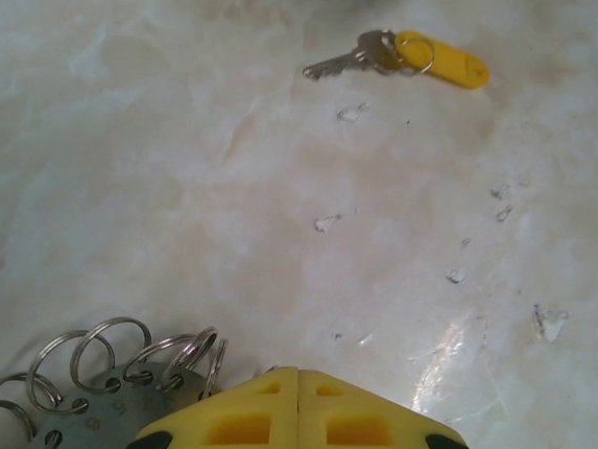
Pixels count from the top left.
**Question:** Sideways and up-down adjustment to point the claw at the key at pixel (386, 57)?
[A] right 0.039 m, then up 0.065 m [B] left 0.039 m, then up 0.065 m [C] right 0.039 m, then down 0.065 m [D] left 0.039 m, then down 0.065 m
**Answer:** A

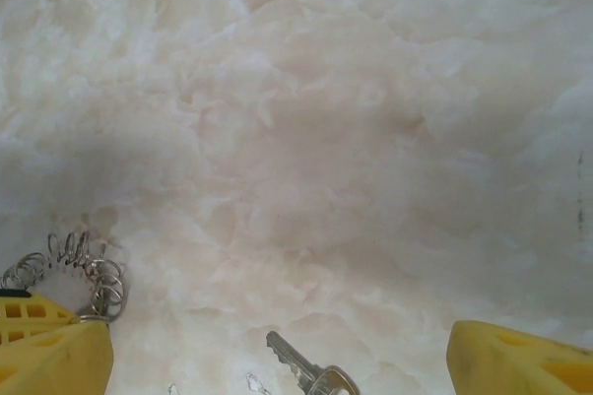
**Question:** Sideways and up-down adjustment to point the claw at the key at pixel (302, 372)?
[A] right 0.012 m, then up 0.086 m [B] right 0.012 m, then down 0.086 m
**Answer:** B

